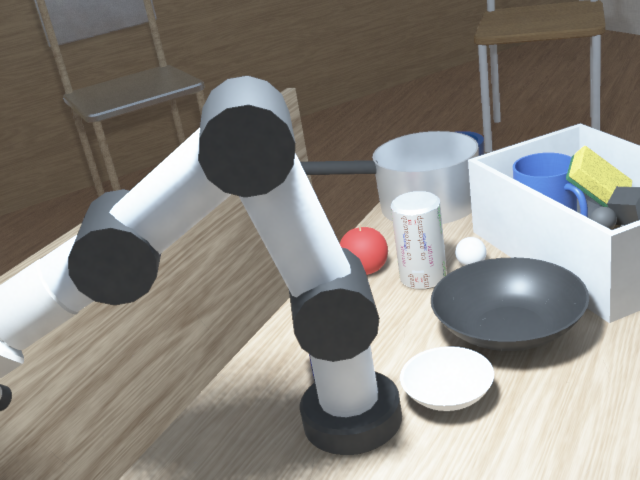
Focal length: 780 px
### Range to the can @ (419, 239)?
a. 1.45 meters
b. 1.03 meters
b

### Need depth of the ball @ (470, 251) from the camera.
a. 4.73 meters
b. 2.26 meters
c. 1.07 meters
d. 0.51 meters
c

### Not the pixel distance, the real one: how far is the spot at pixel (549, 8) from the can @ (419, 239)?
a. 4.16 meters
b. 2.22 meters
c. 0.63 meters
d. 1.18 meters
b

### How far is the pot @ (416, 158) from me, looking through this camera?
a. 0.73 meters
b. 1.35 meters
b

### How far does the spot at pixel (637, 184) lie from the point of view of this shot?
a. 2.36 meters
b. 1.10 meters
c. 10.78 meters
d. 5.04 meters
b

